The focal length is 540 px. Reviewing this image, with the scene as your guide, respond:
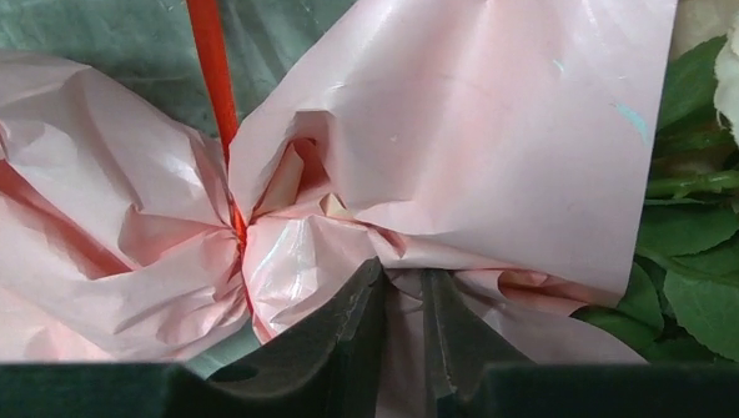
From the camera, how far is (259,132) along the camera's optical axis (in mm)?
134

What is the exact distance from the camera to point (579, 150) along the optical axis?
0.10 metres

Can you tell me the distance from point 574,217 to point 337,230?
0.192ft

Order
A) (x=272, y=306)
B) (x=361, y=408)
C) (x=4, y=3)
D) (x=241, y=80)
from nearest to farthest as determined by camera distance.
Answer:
1. (x=361, y=408)
2. (x=272, y=306)
3. (x=241, y=80)
4. (x=4, y=3)

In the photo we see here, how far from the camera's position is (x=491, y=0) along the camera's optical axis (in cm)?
10.2

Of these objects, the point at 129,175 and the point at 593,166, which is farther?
the point at 129,175

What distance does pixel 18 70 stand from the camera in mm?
166

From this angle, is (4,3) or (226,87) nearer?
(226,87)

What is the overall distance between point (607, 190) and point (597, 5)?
3.4cm

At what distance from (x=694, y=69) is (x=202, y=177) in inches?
5.07

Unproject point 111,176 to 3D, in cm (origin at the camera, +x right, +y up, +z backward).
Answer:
(-7.1, 0.9, -15.7)

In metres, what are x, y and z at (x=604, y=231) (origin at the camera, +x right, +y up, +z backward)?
(0.048, -0.005, -0.105)

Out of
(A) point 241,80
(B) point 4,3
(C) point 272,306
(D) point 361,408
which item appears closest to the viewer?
(D) point 361,408

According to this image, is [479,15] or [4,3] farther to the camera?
[4,3]

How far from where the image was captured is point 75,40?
215 millimetres

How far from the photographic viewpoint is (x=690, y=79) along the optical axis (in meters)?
0.10

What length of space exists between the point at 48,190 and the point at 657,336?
0.529 feet

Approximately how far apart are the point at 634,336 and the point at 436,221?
0.172ft

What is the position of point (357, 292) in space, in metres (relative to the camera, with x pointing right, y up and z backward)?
(-0.002, -0.018, -0.117)

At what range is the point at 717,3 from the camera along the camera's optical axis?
114 mm

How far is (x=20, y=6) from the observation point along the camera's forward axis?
22.0 cm

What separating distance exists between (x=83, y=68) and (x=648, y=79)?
0.508 feet

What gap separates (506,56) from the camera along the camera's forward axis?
10.2cm
